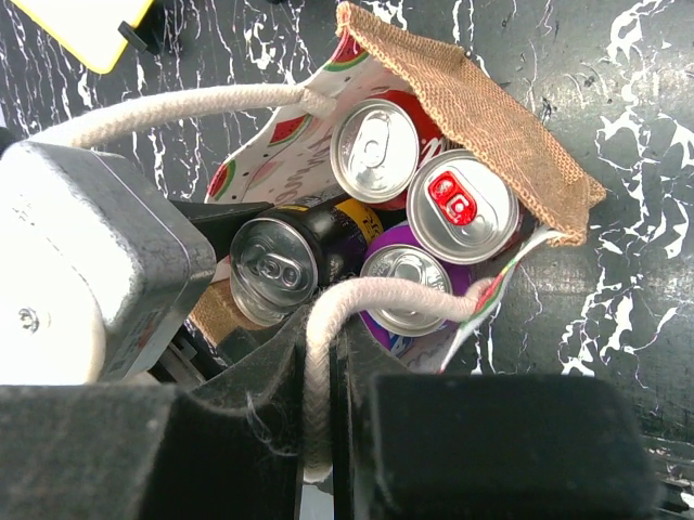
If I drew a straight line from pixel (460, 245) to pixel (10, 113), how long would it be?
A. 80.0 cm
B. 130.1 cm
A.

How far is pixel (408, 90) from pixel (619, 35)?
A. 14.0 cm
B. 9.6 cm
A.

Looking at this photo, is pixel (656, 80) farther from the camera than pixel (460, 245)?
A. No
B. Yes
B.

